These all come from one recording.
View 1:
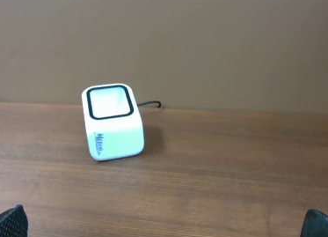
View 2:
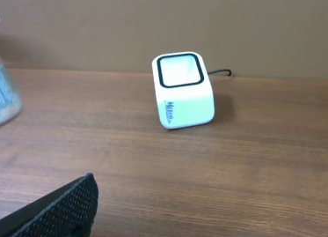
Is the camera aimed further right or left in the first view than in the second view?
right
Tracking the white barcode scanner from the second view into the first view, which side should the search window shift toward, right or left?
left
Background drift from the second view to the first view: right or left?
left
